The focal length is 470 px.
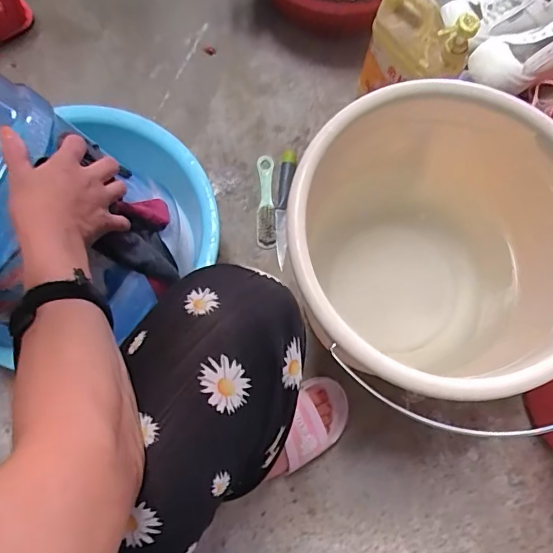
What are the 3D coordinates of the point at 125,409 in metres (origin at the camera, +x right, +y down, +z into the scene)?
(-0.085, 0.076, 0.260)

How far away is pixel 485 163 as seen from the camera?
635 mm

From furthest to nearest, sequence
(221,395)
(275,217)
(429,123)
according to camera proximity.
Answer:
(275,217), (429,123), (221,395)

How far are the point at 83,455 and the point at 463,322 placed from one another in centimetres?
60.8

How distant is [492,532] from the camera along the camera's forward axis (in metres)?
0.652

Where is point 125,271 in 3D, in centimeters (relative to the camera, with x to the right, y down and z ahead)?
(-17.1, -0.5, 53.5)

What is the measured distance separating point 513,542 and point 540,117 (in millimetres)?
574

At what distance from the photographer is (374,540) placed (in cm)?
64.1

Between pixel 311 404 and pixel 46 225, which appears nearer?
pixel 46 225

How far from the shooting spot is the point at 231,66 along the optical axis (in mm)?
849

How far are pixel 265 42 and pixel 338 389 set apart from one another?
2.083 ft

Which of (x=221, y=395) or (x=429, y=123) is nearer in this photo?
(x=221, y=395)

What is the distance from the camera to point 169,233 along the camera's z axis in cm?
57.8

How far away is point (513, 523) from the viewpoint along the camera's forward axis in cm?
65.6

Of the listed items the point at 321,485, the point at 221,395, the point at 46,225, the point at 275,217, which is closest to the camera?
the point at 221,395

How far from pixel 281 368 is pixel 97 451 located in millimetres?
123

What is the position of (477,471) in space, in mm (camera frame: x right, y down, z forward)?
(299, 290, 674)

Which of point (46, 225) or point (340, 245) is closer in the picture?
point (46, 225)

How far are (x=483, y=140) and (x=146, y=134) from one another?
0.453 metres

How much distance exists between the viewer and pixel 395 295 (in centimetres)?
71.2

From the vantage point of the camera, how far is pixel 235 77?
0.842m

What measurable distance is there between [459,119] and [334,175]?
0.528 ft

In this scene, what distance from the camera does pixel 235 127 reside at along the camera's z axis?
0.828m
